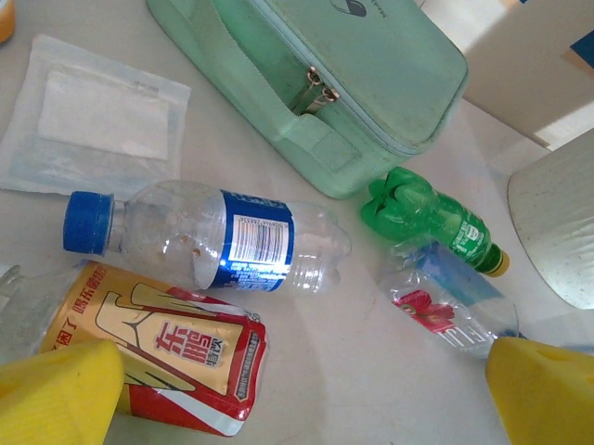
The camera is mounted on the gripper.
(1) Estimate how much forward motion is left before the fingertips draw level with the green bottle at (436, 218). Report lengths in cm. Roughly is fine.
Solution: 21 centimetres
(2) lateral offset of the green bottle at (436, 218) from the gripper fingers (cm)? Roughly is fine.
Solution: 11 centimetres to the right
